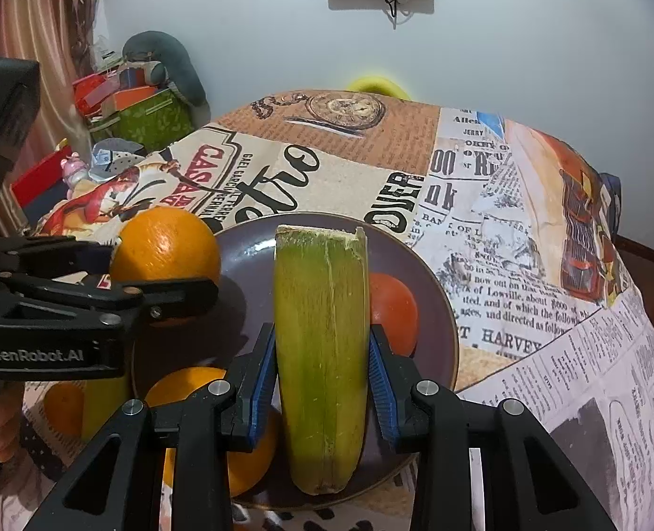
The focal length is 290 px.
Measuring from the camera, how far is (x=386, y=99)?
17.76 inches

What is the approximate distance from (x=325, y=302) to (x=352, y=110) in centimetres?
42.1

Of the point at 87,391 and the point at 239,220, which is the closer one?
the point at 87,391

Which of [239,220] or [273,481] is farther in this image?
[239,220]

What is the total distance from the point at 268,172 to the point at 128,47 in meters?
1.570

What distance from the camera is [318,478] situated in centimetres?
9.4

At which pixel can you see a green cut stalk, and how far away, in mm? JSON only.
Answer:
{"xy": [324, 351], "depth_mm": 94}

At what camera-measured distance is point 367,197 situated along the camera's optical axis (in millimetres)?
292

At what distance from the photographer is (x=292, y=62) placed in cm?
102.9

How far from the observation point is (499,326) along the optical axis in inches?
6.56

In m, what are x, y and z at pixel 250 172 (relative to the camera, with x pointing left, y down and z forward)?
(0.093, -0.114, 0.335)

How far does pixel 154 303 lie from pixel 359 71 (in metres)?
1.217

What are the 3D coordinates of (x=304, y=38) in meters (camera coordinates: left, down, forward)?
(0.085, -0.935, 0.937)

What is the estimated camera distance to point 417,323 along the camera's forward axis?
13.3 centimetres

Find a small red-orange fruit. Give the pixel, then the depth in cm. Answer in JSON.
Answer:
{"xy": [394, 313], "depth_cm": 12.9}

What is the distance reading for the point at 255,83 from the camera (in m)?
1.144

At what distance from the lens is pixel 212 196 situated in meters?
0.294

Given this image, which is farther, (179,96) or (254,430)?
(179,96)

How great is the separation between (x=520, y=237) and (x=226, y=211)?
0.281 metres

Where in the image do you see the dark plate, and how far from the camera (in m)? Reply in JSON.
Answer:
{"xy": [442, 323], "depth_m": 0.152}
